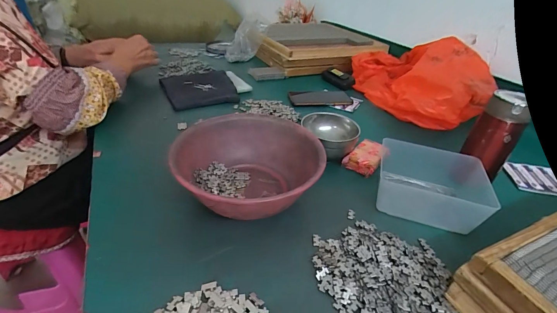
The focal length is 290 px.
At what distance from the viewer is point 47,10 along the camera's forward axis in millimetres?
2144

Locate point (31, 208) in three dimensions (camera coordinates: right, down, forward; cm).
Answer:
(-53.7, 11.2, 62.4)

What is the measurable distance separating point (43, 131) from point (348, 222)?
657 millimetres

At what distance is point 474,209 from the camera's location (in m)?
0.394

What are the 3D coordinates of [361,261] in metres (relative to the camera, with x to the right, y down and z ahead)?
(0.102, 0.128, 0.351)

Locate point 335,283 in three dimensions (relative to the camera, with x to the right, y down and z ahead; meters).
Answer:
(0.065, 0.145, 0.329)

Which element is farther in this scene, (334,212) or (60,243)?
(60,243)

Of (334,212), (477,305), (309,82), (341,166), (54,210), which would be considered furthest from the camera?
(309,82)

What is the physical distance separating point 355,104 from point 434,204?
16.01 inches

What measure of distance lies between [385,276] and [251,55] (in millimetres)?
862

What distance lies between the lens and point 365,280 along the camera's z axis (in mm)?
331

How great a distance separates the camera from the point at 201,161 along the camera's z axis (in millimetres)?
460

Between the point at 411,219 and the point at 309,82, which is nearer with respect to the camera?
the point at 411,219

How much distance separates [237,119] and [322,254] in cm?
26.2

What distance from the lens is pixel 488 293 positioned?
0.286 metres

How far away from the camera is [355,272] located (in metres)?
0.340

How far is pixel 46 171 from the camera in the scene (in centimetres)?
60.6

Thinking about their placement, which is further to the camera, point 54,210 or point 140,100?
point 140,100

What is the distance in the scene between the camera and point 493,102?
0.447 metres

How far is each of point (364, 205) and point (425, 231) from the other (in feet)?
0.306

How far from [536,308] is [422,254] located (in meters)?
0.129

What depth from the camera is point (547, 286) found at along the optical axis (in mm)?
264

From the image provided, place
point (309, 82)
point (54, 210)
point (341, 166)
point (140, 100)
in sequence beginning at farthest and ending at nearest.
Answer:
point (309, 82), point (140, 100), point (54, 210), point (341, 166)
